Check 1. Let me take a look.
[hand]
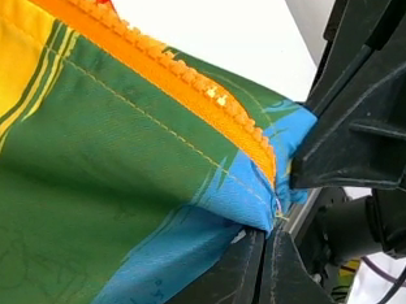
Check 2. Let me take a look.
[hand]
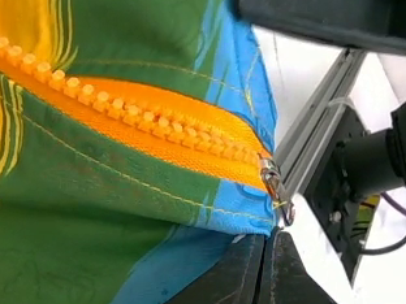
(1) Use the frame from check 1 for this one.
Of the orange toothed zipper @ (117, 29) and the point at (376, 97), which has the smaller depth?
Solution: orange toothed zipper @ (117, 29)
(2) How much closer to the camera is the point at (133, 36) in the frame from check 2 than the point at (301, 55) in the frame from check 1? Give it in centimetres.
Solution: 55.2
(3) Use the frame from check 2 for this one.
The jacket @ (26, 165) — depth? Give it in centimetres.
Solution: 16.8
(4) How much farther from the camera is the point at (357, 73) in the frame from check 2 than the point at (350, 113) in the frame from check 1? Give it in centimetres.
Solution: 48.5
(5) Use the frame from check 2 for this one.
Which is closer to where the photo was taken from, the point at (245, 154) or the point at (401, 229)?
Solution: point at (245, 154)
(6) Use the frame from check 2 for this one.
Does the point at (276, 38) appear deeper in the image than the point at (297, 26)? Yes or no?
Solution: yes
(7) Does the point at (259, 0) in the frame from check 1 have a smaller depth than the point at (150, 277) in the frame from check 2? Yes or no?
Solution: no
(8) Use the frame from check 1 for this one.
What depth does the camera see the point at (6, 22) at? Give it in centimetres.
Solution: 15.6
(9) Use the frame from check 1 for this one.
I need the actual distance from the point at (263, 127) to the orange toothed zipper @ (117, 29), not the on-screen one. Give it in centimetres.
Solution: 5.0
